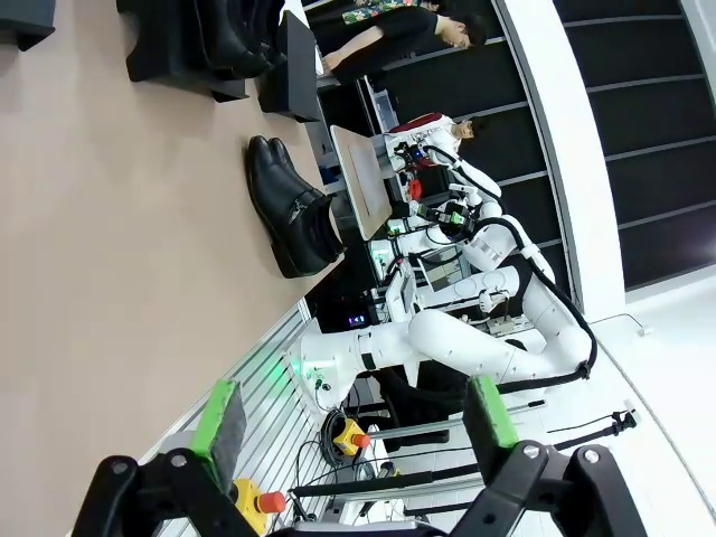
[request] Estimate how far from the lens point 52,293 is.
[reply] Around 27.4 cm
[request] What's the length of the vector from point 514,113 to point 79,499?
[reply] Around 474.5 cm
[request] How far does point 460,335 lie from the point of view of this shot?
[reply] Around 88.6 cm
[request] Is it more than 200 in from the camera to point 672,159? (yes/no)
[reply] No
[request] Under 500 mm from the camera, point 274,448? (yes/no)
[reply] No
